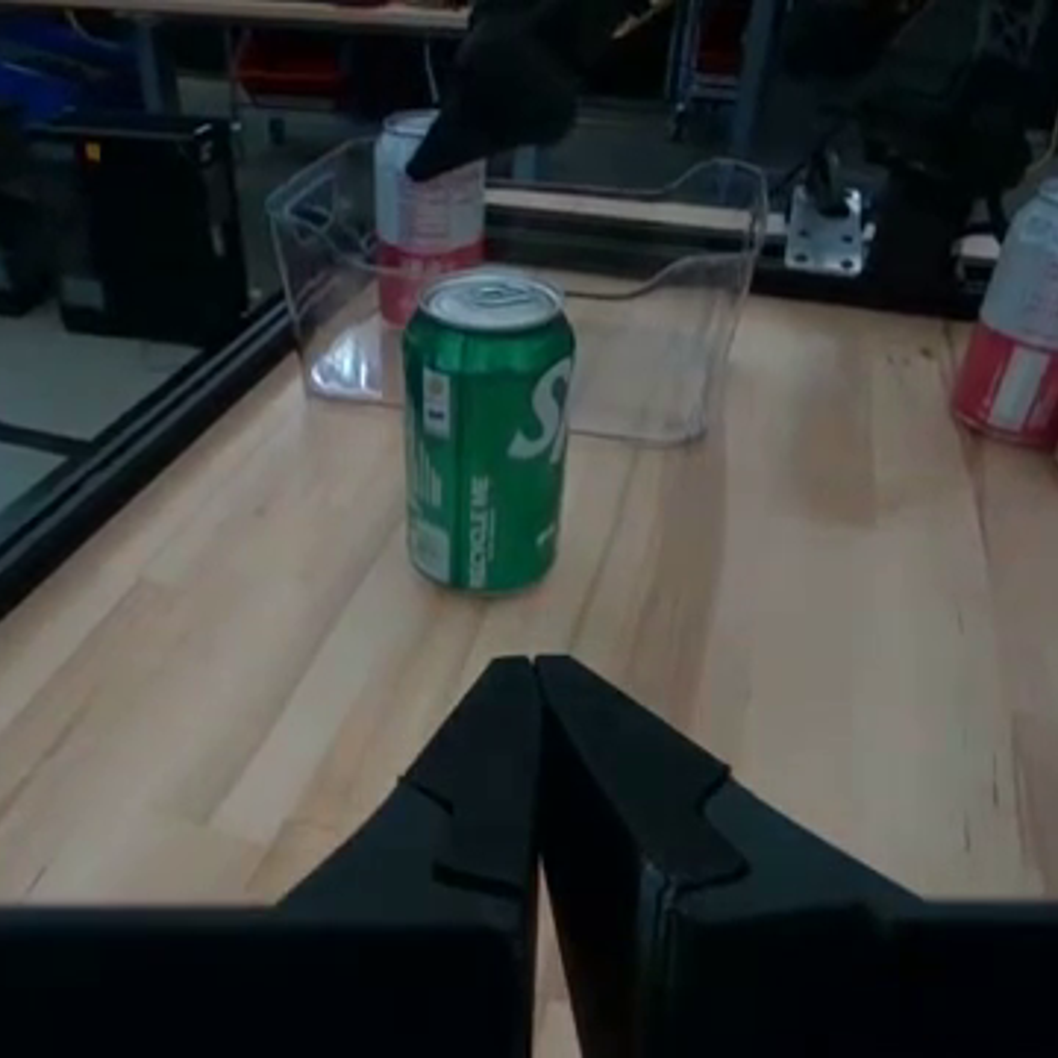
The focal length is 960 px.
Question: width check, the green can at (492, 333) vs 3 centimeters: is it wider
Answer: Yep.

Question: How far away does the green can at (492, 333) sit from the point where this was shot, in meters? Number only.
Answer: 0.331

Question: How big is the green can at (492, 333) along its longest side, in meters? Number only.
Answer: 0.127

